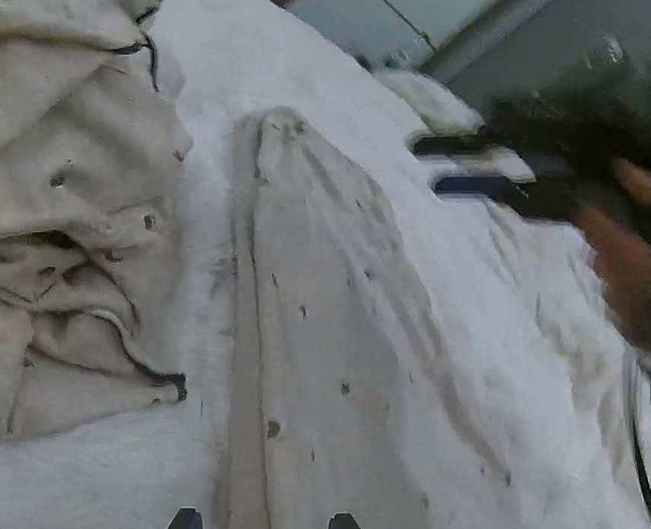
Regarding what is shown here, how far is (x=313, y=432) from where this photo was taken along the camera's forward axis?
9.96 inches

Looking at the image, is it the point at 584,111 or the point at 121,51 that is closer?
the point at 121,51

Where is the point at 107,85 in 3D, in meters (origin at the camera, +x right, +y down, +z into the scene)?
(-0.079, -0.072, 0.198)

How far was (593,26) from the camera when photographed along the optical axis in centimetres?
179.4

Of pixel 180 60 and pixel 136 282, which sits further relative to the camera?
pixel 180 60

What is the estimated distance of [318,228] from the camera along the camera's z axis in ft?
1.30

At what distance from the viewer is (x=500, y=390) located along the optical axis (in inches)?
21.83

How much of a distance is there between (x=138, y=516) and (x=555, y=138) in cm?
25.7

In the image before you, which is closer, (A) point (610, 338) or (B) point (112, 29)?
(B) point (112, 29)

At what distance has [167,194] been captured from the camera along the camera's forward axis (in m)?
0.23

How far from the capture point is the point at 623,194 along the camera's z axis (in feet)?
0.83

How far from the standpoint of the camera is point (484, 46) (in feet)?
6.92

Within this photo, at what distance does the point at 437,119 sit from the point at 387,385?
115.3 centimetres

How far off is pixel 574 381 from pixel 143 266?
0.87 meters

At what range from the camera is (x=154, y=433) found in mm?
196

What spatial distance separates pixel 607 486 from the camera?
716mm

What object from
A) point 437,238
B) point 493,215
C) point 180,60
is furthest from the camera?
point 493,215

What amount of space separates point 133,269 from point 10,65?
0.294 feet

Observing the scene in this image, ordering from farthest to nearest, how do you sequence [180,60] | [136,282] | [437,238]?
[437,238] → [180,60] → [136,282]

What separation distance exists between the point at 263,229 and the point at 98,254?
0.15 meters

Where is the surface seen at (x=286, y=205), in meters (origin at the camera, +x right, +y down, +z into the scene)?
(-0.026, -0.040, 0.383)

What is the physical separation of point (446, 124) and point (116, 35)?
49.63 inches

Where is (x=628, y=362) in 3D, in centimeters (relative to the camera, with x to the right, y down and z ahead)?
(58.4, 15.5, 96.6)
